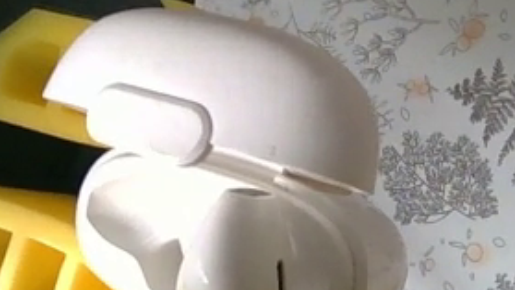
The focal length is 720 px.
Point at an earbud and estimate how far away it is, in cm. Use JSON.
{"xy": [231, 281], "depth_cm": 7.9}
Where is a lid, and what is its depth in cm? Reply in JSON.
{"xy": [183, 84], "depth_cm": 7.9}
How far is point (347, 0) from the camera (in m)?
0.464
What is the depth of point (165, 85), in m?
0.080
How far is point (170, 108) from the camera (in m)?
0.078
